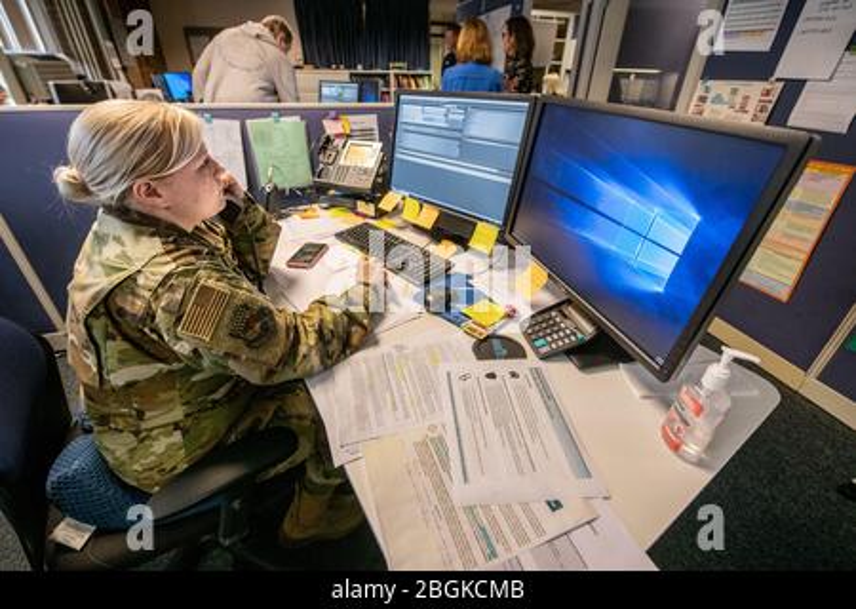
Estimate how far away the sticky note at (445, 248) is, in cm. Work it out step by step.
Endpoints: (432, 249), (458, 249)
Real size ≈ 8.1 cm
Size in the image = 458 - 432 = 26 px
Focal length ≈ 390 px
Depth = focal length * real size / size in the image = 390 * 8.1 / 26 = 121.5 cm
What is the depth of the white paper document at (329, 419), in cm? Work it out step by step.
Endpoints: (322, 372), (345, 464)
Real size ≈ 16.2 cm
Size in the image = sqrt((345 - 322)^2 + (464 - 372)^2) = 95 px
Depth = focal length * real size / size in the image = 390 * 16.2 / 95 = 66.5 cm
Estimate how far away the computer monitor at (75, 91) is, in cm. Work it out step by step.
Endpoints: (51, 93), (109, 90)
Real size ≈ 34.6 cm
Size in the image = sqrt((109 - 51)^2 + (93 - 90)^2) = 58 px
Depth = focal length * real size / size in the image = 390 * 34.6 / 58 = 232.7 cm
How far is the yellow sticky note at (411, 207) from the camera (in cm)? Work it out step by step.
Endpoints: (410, 197), (410, 222)
Real size ≈ 8.4 cm
Size in the image = 222 - 197 = 25 px
Depth = focal length * real size / size in the image = 390 * 8.4 / 25 = 131.0 cm
